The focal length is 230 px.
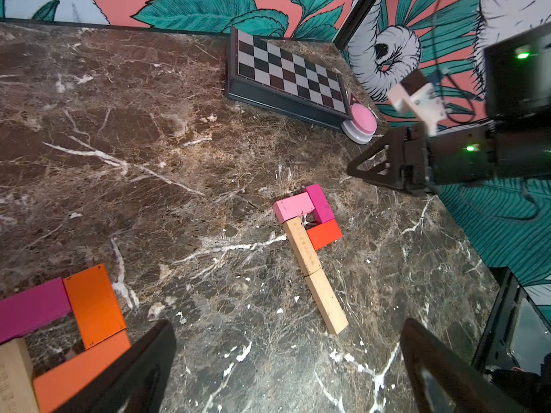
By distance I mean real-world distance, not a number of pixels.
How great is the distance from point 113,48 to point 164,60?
0.066 m

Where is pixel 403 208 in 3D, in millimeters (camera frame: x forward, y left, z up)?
(478, -271, -2)

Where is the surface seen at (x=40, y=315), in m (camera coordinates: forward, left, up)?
(0.197, 0.189, -0.082)

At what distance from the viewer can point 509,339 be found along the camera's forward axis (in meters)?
0.447

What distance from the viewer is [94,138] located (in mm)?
281

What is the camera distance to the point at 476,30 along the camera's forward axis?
47.0 cm

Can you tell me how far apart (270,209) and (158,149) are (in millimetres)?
166

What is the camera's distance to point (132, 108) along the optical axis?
31.6 centimetres

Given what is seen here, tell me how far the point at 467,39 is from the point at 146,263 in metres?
0.731

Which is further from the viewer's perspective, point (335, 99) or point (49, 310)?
point (335, 99)

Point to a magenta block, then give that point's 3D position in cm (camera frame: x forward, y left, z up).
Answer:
(320,203), at (36.7, -7.2, 0.5)

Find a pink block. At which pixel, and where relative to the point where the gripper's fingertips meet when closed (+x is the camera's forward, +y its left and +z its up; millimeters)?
[293,209], offset (245, -23, 44)

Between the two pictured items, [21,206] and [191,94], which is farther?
[191,94]

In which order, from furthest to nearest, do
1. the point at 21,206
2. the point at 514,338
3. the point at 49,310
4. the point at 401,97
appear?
the point at 514,338, the point at 401,97, the point at 21,206, the point at 49,310

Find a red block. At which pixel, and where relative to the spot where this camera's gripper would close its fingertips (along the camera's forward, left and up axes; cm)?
(323, 234), offset (24.9, -6.8, 0.9)

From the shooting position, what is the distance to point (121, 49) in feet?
1.128

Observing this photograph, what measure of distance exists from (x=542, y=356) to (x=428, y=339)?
695mm

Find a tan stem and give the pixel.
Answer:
(2, 378)

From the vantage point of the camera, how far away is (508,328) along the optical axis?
0.463m

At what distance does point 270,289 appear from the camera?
29.7 cm

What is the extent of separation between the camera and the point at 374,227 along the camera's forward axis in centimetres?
42.0
